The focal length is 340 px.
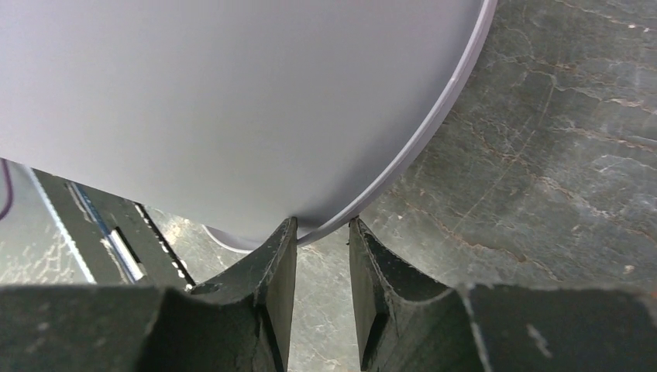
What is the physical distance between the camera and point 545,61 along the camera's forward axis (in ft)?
0.68

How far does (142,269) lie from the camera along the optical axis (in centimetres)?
36.3

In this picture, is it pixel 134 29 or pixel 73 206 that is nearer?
pixel 134 29

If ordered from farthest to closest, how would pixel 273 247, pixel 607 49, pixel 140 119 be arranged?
pixel 607 49, pixel 140 119, pixel 273 247

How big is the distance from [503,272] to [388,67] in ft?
0.54

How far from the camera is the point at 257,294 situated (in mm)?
70

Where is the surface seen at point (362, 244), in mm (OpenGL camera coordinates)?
(12, -19, -109)

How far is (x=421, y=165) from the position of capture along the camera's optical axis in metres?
0.24

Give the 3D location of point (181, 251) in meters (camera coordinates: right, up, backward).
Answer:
(-0.148, -0.065, -0.339)

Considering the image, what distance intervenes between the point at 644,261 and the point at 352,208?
0.18 m

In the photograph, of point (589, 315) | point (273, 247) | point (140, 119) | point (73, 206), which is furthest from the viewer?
point (73, 206)

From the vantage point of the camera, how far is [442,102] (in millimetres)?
128

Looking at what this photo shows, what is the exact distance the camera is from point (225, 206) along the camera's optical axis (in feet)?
0.54

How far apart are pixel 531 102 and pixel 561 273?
0.11 meters

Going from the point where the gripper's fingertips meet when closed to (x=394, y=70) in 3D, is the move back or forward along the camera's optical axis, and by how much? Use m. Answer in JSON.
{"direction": "back", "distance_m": 0.022}

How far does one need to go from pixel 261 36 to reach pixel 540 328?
0.12m

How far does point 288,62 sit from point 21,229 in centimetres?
54.8

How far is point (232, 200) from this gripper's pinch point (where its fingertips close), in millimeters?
47

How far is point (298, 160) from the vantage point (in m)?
0.15

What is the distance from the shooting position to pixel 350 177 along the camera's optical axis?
0.15 metres

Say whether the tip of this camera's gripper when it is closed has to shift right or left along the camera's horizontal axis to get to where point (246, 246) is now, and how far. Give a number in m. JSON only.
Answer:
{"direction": "left", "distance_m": 0.042}

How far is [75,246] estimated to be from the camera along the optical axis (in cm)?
41.2

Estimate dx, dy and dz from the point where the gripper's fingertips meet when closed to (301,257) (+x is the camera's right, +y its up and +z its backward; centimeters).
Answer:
(-1.9, -4.2, -13.1)

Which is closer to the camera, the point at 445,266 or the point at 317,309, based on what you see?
the point at 445,266

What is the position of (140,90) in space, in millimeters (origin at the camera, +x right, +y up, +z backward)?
(-73, 38, -130)

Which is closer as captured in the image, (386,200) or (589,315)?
(589,315)

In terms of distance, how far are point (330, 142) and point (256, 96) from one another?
0.04 metres
